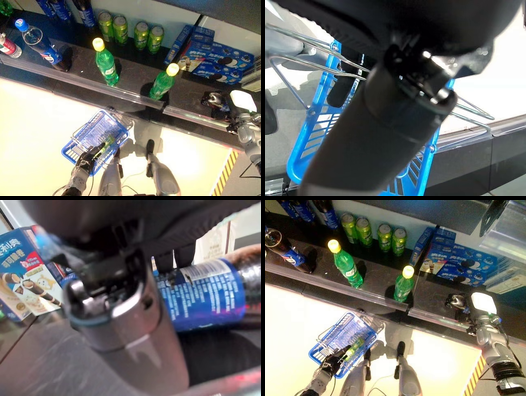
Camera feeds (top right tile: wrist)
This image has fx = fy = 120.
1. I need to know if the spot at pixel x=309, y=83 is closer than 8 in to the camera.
No
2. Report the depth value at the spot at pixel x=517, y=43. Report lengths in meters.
0.749 m
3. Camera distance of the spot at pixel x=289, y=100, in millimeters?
458 mm
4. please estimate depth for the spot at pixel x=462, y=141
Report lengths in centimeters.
54.1 cm
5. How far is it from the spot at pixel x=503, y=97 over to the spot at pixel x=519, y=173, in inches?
17.3 in
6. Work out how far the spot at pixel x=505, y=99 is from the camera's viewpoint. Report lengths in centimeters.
77.2 cm
